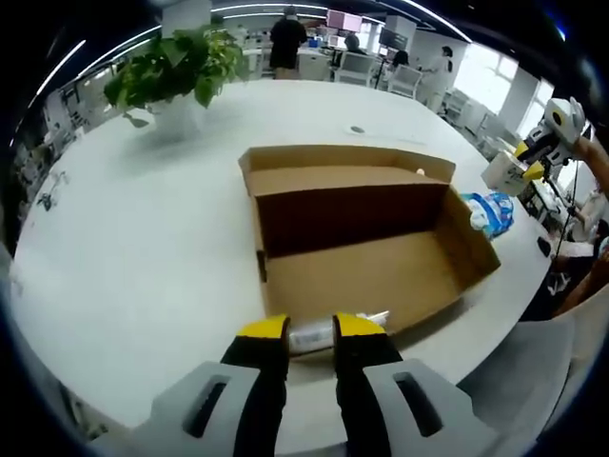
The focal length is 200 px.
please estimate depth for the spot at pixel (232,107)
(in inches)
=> about 21.0 inches
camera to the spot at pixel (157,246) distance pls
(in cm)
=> about 23.3 centimetres
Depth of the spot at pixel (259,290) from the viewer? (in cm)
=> about 22.3 centimetres
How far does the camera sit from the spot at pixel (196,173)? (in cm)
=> about 32.9 centimetres
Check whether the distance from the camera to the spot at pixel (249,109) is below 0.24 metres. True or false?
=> false
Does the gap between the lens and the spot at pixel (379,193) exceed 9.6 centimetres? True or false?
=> true
